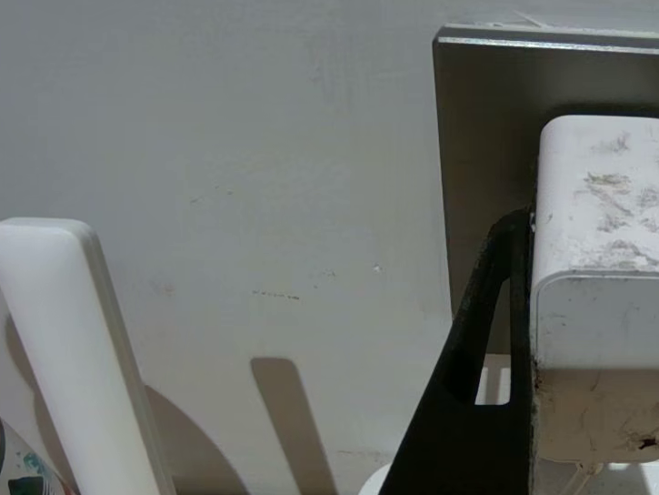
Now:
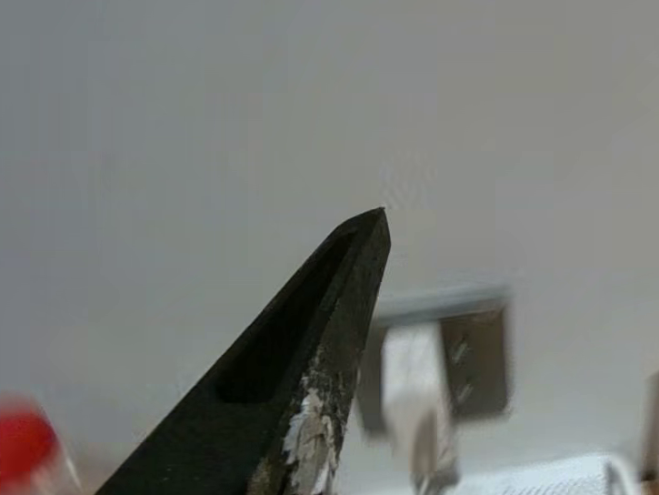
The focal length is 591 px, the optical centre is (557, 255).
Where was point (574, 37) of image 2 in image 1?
out of view
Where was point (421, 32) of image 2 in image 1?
out of view
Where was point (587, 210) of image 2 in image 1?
out of view
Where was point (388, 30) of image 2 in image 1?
out of view
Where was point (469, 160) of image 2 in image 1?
out of view
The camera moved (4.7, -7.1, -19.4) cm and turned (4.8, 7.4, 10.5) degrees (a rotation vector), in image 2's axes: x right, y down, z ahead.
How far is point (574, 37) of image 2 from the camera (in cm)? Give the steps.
In image 1: out of view, so can't triangulate
Estimated depth: about 26.7 cm
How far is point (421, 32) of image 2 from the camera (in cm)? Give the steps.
In image 1: out of view, so can't triangulate
Estimated depth: about 24.8 cm
